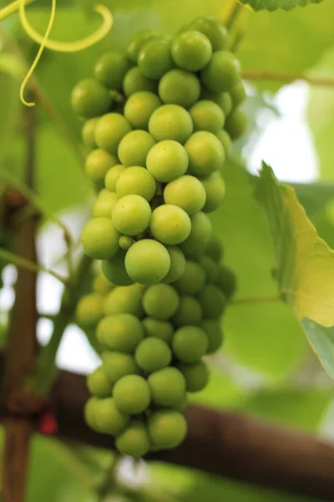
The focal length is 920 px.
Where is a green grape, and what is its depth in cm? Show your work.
Pixel: (120, 332)
Edges: (96, 330), (143, 335)
Span in pixels = √((143 − 96)² + (335 − 330)²) = 47 px
Real span ≈ 1.7 cm
Distance from the camera = focal length × real span / span in pixels = 920 × 1.7 / 47 = 33.3 cm
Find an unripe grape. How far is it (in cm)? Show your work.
Pixel: (204, 153)
Edges: (202, 130), (205, 175)
Span in pixels = √((205 − 202)² + (175 − 130)²) = 45 px
Real span ≈ 1.5 cm
Distance from the camera = focal length × real span / span in pixels = 920 × 1.5 / 45 = 30.7 cm
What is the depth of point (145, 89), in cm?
33.6
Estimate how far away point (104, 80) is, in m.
0.342
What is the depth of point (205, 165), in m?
0.314
